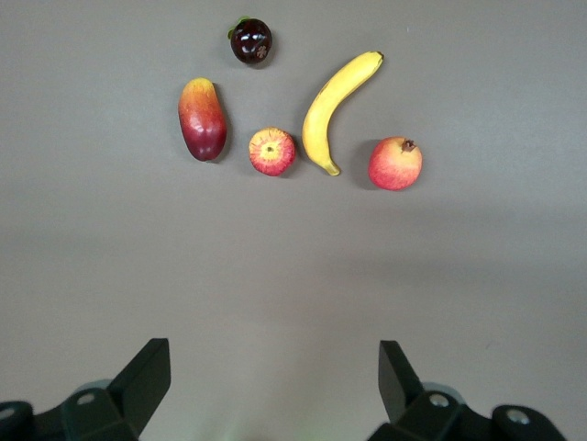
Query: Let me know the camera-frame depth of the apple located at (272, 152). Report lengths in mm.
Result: 513 mm.
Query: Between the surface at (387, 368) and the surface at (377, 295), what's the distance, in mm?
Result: 490 mm.
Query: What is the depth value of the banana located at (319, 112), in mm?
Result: 524 mm.
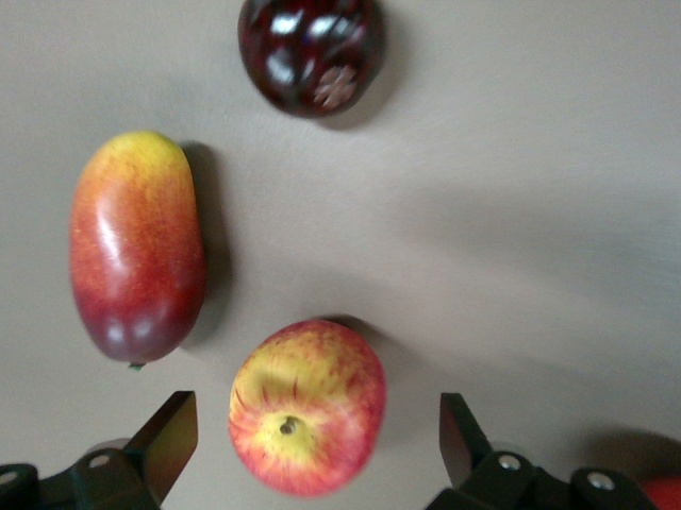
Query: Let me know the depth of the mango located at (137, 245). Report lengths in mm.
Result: 189 mm.
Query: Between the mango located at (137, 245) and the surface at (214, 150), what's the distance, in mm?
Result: 69 mm.
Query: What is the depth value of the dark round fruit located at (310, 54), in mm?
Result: 155 mm.
